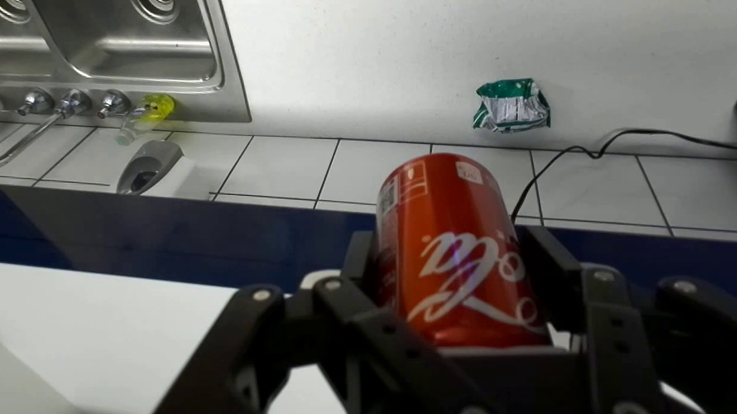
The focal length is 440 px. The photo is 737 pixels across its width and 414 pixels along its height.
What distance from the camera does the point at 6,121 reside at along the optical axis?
1.08m

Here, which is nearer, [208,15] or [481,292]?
[481,292]

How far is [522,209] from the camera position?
2.658 ft

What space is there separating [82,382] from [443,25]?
2.372 feet

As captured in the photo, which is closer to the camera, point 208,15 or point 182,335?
point 182,335

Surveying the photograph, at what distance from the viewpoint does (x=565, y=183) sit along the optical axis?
2.787 feet

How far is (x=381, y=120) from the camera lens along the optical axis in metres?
0.92

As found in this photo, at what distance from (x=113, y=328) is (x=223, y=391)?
0.28m

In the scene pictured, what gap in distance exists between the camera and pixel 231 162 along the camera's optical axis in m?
0.94

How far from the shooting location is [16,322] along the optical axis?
33.4 centimetres

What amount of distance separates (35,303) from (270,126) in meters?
0.72

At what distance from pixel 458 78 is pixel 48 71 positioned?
3.036 feet

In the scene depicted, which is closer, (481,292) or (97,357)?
(481,292)

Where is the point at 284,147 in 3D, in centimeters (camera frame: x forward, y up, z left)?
(96.9, 13.2, 18.6)

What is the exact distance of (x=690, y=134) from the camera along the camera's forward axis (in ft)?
2.74

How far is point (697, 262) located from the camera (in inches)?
10.00

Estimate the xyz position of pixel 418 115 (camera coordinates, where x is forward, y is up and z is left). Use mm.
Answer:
(903, 189, -102)

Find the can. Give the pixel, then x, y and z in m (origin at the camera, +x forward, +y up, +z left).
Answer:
[459, 210], at (0.149, -0.001, -0.031)
